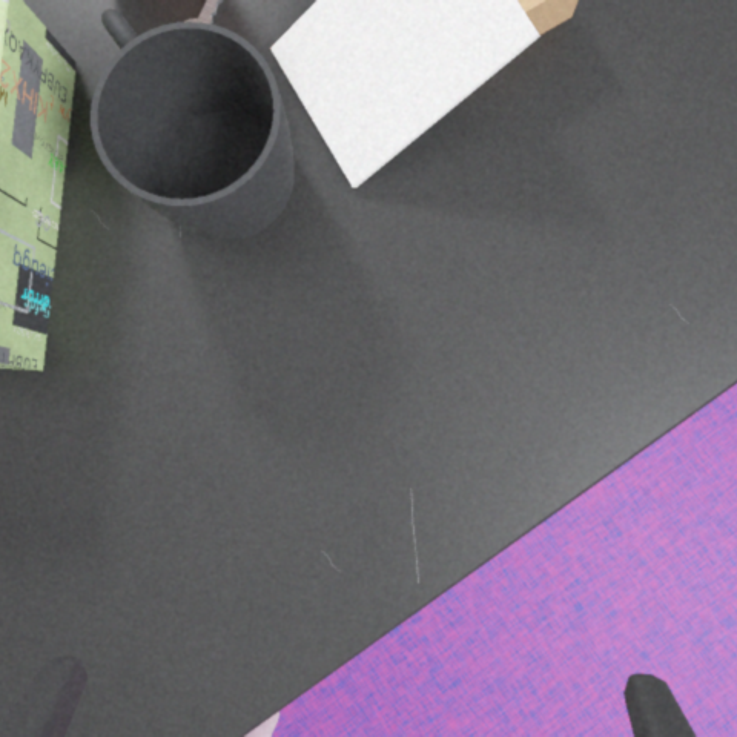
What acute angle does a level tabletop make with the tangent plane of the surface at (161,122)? approx. 84 deg
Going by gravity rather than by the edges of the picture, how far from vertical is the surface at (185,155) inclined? approx. 90 deg
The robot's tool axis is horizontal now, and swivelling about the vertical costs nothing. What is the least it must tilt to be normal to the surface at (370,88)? approx. 62 deg
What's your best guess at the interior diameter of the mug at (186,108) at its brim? approx. 7.9 cm
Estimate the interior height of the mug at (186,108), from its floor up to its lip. approx. 7.0 cm
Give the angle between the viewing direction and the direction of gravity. approx. 6 deg
